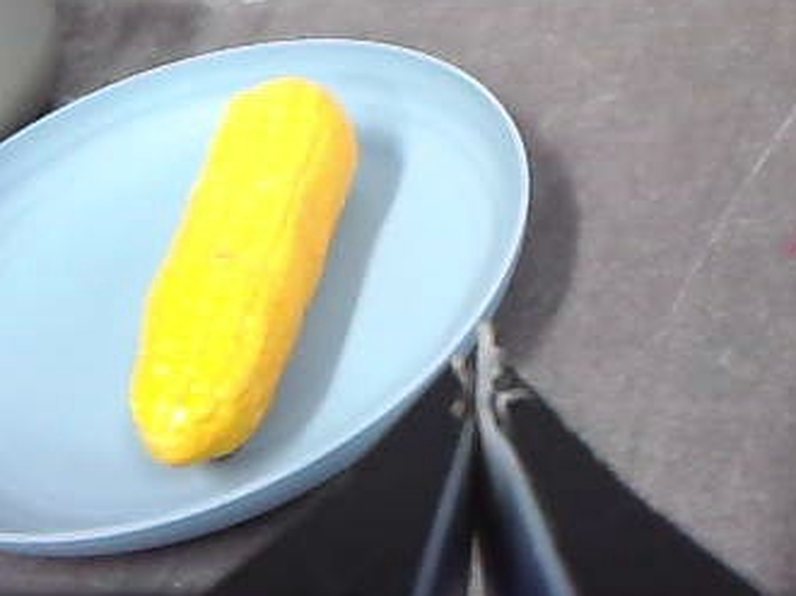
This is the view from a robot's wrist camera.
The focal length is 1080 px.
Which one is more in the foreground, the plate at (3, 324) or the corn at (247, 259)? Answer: The corn is nearer.
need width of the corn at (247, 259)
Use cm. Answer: 4.0 cm
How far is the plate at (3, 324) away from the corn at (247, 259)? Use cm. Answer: ~9.5 cm
